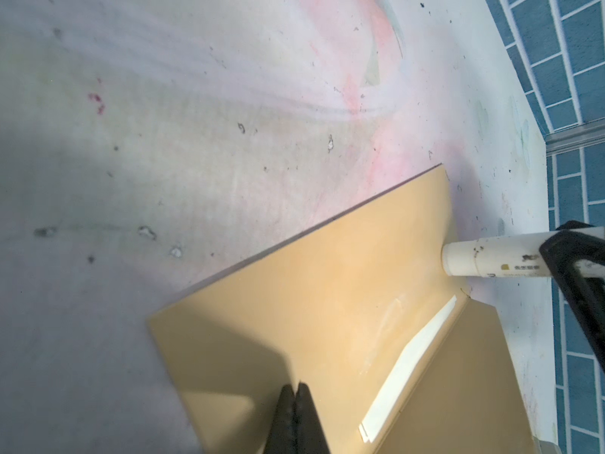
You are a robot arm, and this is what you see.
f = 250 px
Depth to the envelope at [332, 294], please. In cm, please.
Roughly 11.5 centimeters from the viewpoint.
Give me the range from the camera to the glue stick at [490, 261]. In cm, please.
The depth is 16.7 centimeters.
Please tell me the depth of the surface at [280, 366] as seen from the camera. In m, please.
It's 0.093 meters away.
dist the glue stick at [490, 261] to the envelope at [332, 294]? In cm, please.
That's roughly 12.0 centimeters.
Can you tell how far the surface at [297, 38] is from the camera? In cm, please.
Depth: 12.1 centimeters.
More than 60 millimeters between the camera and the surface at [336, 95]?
Yes
